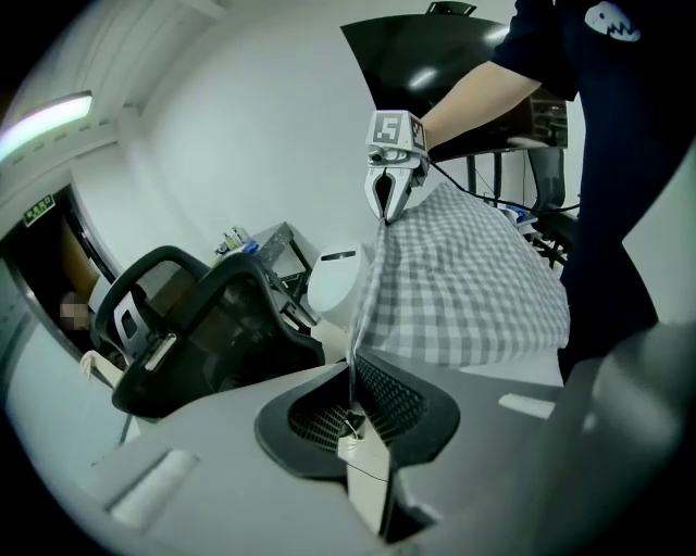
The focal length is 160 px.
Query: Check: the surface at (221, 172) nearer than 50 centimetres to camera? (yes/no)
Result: no
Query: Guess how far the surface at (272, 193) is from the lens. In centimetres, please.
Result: Close to 116.3 centimetres.
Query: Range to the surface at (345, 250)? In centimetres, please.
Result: Its depth is about 124.5 centimetres.
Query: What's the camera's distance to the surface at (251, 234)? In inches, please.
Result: Roughly 55.5 inches from the viewpoint.
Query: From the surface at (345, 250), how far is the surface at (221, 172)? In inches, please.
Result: About 49.2 inches.
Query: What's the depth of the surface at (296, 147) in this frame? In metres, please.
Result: It's roughly 0.938 metres from the lens.
